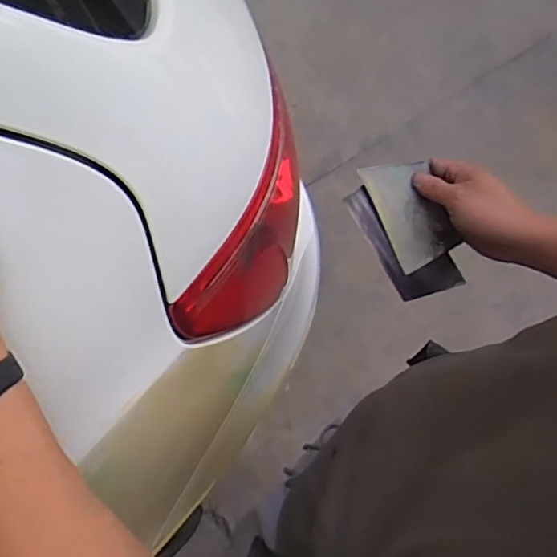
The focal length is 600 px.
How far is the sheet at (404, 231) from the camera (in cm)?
61.1
